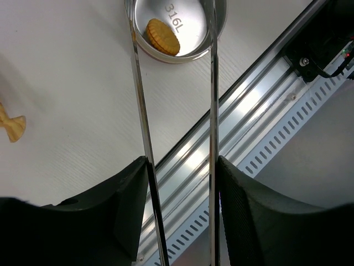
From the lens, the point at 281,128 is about 34.8 cm away.
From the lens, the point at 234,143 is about 33.9 cm away.
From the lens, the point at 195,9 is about 27.6 cm away.
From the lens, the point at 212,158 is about 33.6 cm away.
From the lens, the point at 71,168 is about 29.9 cm away.
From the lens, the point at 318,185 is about 38.8 cm away.
